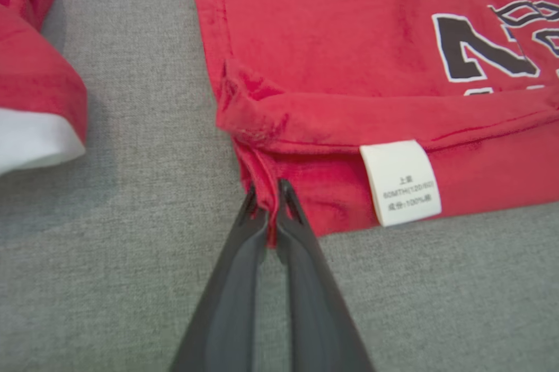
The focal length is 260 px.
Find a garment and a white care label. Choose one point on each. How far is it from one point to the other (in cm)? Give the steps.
Garment: at (347, 69), depth ≈ 14.5 cm
White care label: at (406, 196), depth ≈ 9.8 cm
Difference in the image plane ≈ 6.8 cm
Depth difference = 14.5 - 9.8 = 4.7 cm
Straight-line distance = √(difference in the image plane² + depth difference²) = √(6.8² + 4.7²) = 8.3 cm
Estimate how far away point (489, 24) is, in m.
0.170
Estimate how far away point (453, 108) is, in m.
0.127
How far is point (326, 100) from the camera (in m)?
0.116
